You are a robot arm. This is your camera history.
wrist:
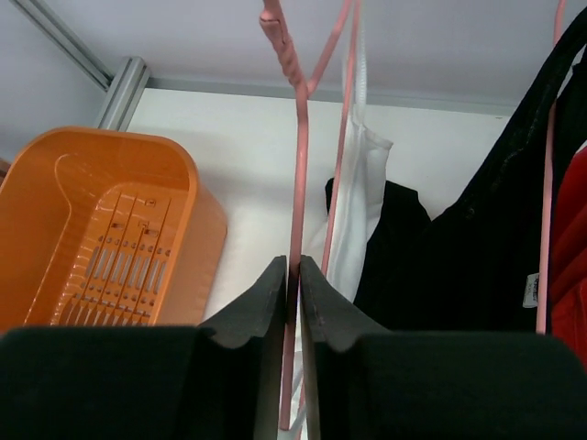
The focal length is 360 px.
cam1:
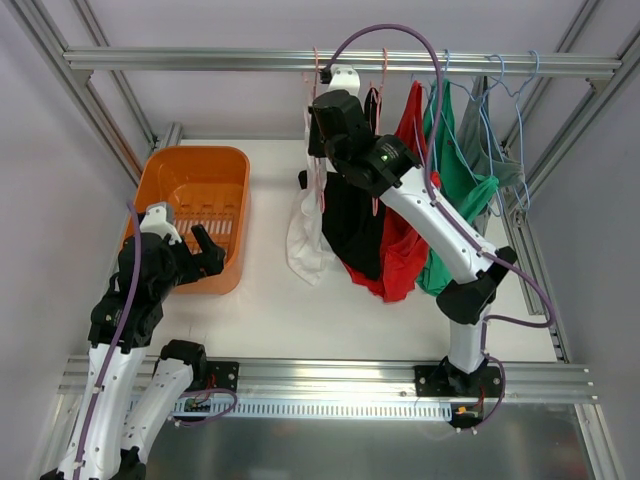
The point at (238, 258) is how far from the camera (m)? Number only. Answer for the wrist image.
0.546
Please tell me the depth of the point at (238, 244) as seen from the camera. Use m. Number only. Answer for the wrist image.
0.553
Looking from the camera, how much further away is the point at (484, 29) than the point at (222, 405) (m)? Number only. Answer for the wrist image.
0.390
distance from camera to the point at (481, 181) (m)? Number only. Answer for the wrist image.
0.290
